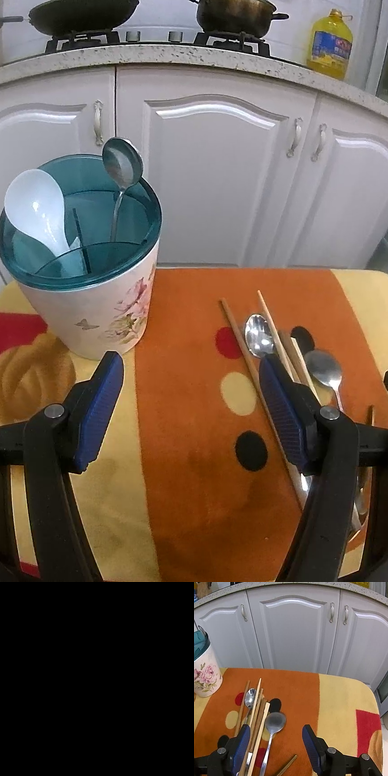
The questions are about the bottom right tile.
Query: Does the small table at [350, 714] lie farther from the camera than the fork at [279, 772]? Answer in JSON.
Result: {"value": true}
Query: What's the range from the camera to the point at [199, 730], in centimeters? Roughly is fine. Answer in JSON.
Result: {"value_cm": 19}
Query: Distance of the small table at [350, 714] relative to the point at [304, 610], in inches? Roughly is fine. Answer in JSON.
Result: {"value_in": 20}
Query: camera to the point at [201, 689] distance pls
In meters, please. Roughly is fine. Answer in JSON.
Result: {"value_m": 0.23}
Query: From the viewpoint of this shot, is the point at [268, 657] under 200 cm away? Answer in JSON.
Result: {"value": true}
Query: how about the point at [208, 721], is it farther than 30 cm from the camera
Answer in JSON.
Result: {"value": false}
